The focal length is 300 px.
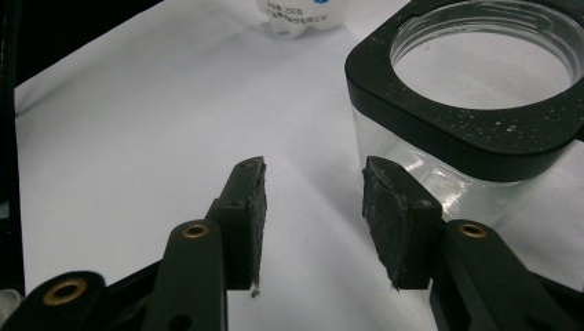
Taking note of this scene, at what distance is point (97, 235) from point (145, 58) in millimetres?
203

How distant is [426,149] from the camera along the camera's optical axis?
0.314 ft

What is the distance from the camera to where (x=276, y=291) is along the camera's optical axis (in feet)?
0.500

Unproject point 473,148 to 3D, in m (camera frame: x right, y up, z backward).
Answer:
(0.049, 0.005, -0.080)

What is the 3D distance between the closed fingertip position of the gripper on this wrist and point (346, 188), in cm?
6.6

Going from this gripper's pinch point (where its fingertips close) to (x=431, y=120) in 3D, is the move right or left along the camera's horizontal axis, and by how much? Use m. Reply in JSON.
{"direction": "right", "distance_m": 0.032}

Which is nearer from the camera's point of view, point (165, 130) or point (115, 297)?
point (115, 297)

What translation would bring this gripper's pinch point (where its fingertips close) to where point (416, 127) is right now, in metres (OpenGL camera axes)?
(0.030, 0.018, 0.020)

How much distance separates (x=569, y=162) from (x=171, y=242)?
18.6 centimetres

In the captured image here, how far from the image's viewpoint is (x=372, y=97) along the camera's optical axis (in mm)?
99

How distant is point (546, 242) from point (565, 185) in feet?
0.106

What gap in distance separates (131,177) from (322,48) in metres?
0.183

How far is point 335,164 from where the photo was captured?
0.185m

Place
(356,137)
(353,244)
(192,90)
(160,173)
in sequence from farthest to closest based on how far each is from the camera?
1. (192,90)
2. (160,173)
3. (356,137)
4. (353,244)

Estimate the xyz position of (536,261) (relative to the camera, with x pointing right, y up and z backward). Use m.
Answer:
(0.107, -0.042, -0.130)

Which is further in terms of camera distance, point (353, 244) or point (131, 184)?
point (131, 184)

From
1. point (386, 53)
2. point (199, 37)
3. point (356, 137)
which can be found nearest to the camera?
point (386, 53)

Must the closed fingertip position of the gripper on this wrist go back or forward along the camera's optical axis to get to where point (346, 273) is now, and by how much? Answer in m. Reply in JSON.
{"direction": "forward", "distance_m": 0.036}

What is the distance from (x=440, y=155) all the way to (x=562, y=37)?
0.196 ft

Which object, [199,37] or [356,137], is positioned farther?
[199,37]

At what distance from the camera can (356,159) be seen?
183mm

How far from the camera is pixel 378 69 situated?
10.4 centimetres

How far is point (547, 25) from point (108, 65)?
15.00 inches

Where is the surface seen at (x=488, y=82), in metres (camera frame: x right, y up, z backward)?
(0.124, 0.052, -0.188)

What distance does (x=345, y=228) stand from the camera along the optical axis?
16.1 cm

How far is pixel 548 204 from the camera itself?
141 millimetres

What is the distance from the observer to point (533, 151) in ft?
0.242
